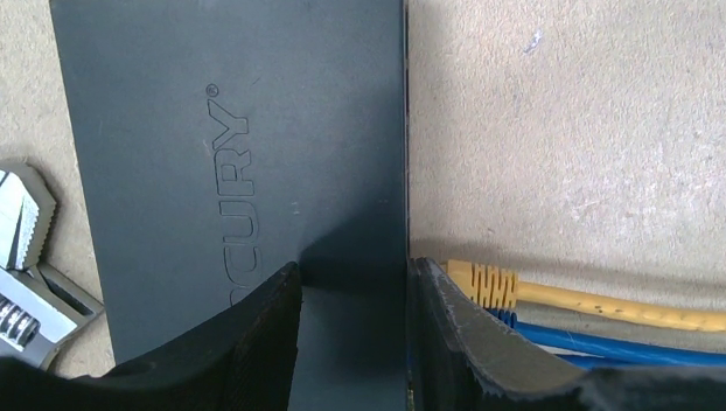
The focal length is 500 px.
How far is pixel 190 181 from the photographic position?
0.485ft

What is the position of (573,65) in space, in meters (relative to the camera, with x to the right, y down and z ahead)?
(0.063, -0.042, 0.145)

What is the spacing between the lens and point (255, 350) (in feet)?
0.298

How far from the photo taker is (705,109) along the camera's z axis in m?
0.142

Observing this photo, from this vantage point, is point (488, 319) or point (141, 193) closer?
point (488, 319)

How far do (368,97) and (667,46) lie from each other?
0.293 ft

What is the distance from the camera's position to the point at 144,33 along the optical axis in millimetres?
136

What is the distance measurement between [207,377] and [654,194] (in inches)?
5.58

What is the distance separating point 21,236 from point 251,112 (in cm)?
10.6

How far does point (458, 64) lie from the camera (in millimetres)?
150

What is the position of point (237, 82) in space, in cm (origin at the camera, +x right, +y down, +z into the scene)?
(-3.4, -3.3, 13.6)

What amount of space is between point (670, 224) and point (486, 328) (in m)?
0.099

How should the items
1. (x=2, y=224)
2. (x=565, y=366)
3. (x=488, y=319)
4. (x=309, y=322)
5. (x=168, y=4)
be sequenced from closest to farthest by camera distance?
(x=565, y=366)
(x=488, y=319)
(x=168, y=4)
(x=309, y=322)
(x=2, y=224)

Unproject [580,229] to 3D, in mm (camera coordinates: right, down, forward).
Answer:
(71, 8, 159)

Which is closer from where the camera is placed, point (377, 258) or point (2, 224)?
point (377, 258)

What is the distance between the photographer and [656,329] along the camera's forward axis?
0.536 feet

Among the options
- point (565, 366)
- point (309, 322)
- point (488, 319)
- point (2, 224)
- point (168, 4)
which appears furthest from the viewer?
point (2, 224)

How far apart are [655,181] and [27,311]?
0.219 m

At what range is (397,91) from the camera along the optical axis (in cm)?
13.0

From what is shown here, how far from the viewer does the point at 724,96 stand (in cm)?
14.0

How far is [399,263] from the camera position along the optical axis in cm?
14.5

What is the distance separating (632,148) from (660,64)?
2.6cm
